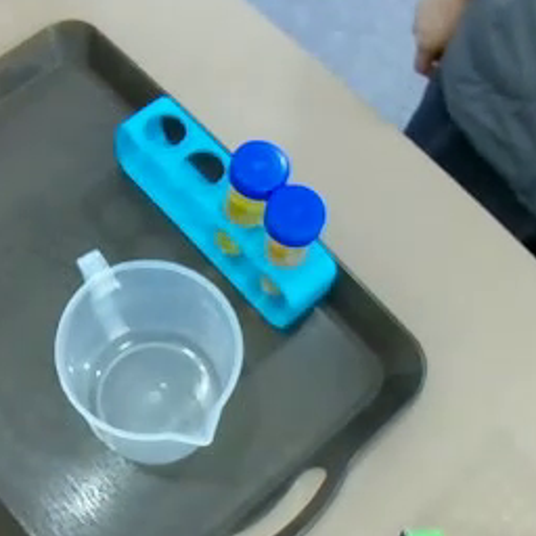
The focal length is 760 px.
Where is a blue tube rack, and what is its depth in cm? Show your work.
Location: (168, 155)
Opposite edges: (130, 117), (315, 302)
Span in the image = sqrt((315 - 130)^2 + (302 - 117)^2) = 262 px
True span: about 17.3 cm
Distance from the camera = focal length * true span / span in the image = 760 * 17.3 / 262 = 50.2 cm
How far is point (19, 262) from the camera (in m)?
0.520
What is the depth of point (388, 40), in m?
1.694
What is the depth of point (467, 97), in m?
0.665
